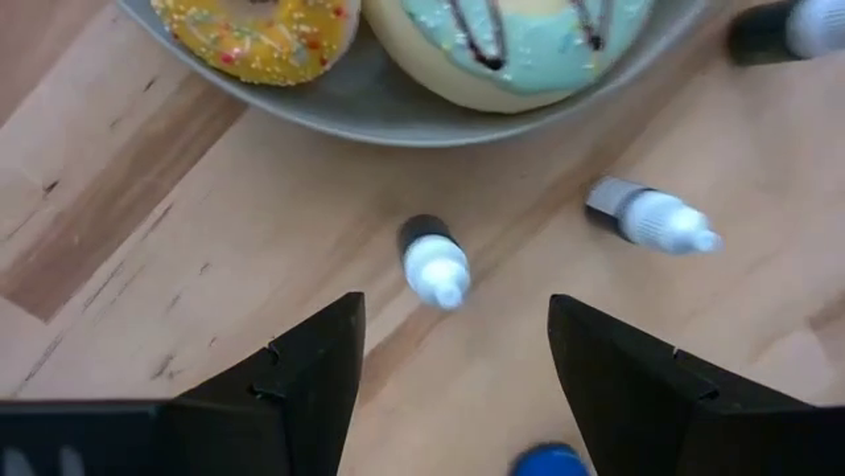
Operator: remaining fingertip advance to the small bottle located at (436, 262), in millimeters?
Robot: Approx. 6 millimeters.
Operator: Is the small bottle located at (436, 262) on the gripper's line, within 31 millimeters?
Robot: Yes.
